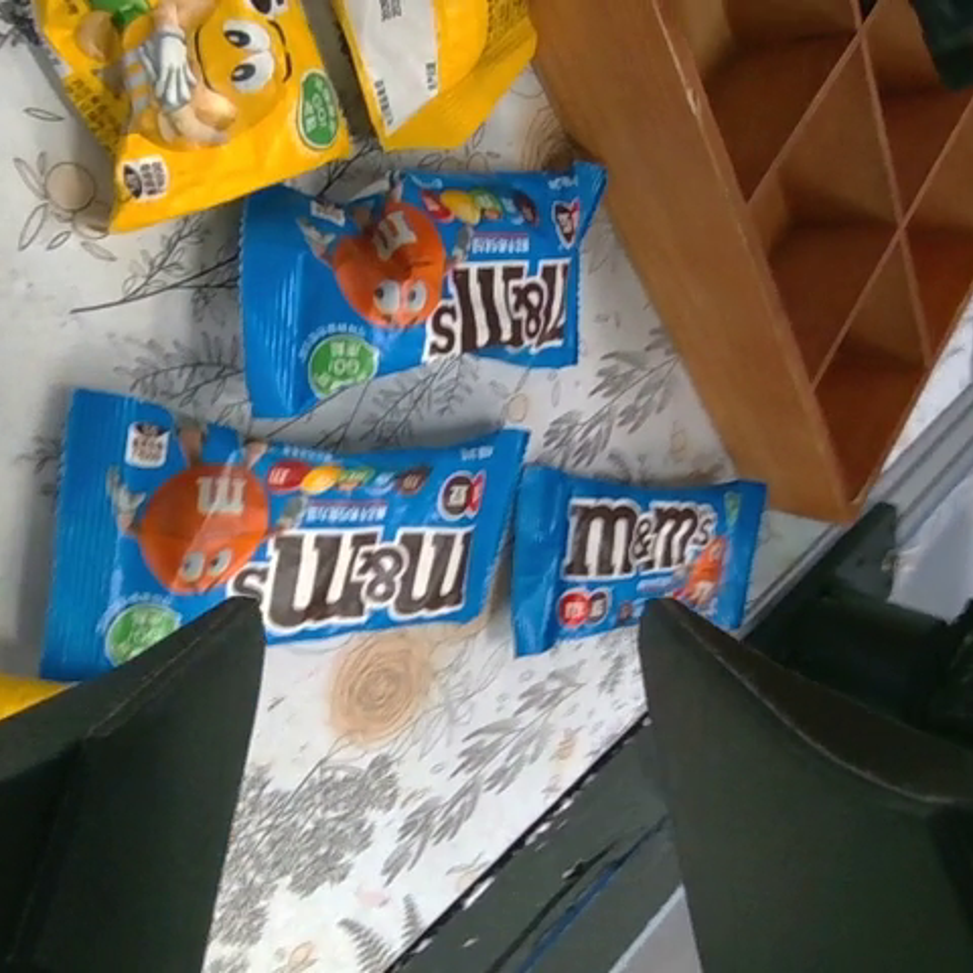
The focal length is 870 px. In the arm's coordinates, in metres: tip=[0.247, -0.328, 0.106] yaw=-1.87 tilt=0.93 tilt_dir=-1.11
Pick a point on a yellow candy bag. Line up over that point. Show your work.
Yellow candy bag: at (440, 51)
Spot straight below the gripper: (231, 510)
Gap right in the picture ≈ 0.066 m
Gap up in the picture ≈ 0.104 m
Picture right, in the arm's axes = (cos(yaw), sin(yaw)) = (cos(-1.87), sin(-1.87)) = (-0.295, -0.956)
Picture up, in the arm's axes = (-sin(yaw), cos(yaw)) = (0.956, -0.295)
Move = gap right * picture right + gap up * picture up = 0.066 * (-0.295, -0.956) + 0.104 * (0.956, -0.295) = (0.080, -0.094) m
Goal = tip + move = (0.247, -0.328) + (0.080, -0.094) = (0.327, -0.422) m
Length of the move = sqrt(0.080^2 + (-0.094)^2) = 0.123 m
Lined up to begin with (within 0.02 m)? 0.123 >= 0.02, so no
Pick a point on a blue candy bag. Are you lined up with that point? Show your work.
Blue candy bag: at (416, 274)
Spot straight below the gripper: (231, 510)
Gap right in the picture ≈ 0.041 m
Gap up in the picture ≈ 0.051 m
Picture right, in the arm's axes = (cos(yaw), sin(yaw)) = (cos(-1.87), sin(-1.87)) = (-0.295, -0.956)
Picture up, in the arm's axes = (-sin(yaw), cos(yaw)) = (0.956, -0.295)
Move = gap right * picture right + gap up * picture up = 0.041 * (-0.295, -0.956) + 0.051 * (0.956, -0.295) = (0.037, -0.054) m
Goal = tip + move = (0.247, -0.328) + (0.037, -0.054) = (0.284, -0.382) m
Length of the move = sqrt(0.037^2 + (-0.054)^2) = 0.065 m
Lined up (within 0.02 m)? 0.065 >= 0.02, so no
